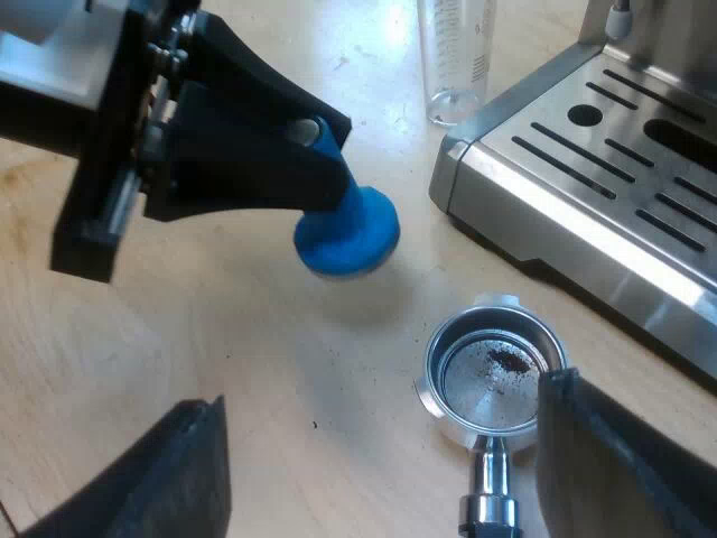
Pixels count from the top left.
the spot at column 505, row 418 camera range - 29.1 cm
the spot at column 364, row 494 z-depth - 32.1 cm
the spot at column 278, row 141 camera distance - 26.0 cm
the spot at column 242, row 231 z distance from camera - 43.0 cm
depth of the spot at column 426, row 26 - 41.8 cm
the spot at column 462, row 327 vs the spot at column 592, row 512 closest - The spot at column 592, row 512
